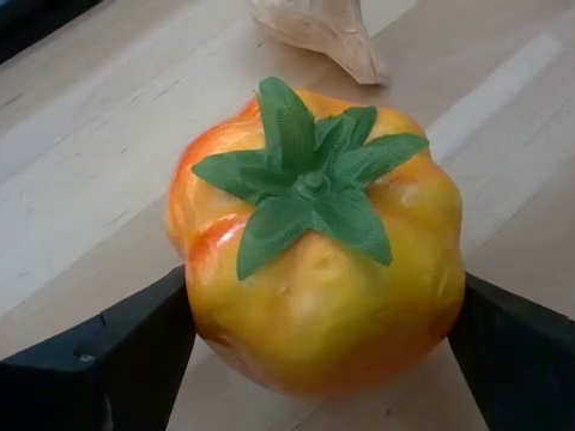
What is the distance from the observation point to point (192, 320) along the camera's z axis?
9.4cm

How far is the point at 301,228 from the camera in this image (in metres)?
0.076

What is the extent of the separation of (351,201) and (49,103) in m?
0.147

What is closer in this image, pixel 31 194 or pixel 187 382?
pixel 187 382

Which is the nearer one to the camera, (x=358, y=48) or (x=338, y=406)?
(x=338, y=406)

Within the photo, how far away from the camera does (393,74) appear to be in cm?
16.0

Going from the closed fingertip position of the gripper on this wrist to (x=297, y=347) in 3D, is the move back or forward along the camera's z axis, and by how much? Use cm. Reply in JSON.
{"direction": "back", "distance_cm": 3.5}

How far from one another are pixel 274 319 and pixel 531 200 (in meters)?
0.117

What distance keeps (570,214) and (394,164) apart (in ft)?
0.331

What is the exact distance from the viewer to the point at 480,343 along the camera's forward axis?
8.5 cm

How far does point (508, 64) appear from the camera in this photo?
0.529 feet

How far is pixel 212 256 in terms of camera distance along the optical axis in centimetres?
7.9

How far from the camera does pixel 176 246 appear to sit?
91mm

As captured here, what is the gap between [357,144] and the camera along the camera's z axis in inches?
3.37

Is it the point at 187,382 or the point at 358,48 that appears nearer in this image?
the point at 187,382

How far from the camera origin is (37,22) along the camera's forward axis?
0.170m

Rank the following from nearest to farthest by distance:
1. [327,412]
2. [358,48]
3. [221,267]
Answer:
[221,267] < [327,412] < [358,48]

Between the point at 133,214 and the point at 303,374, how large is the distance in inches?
3.78

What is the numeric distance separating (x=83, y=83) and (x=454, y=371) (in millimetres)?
181

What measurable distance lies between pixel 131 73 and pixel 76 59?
27 mm

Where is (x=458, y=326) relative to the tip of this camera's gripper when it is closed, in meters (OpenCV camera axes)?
(0.032, 0.007, -0.015)

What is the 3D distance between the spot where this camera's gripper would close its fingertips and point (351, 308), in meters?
0.037

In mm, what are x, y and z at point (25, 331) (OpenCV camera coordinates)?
(-91, 40, 133)

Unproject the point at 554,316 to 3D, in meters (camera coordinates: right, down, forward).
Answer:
(0.052, 0.020, 0.074)

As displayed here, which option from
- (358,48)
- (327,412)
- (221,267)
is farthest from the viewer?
(358,48)

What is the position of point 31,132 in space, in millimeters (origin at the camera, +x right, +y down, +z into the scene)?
(-104, -34, 157)

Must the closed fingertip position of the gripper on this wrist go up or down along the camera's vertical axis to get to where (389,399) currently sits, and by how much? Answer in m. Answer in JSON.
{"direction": "down", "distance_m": 0.039}
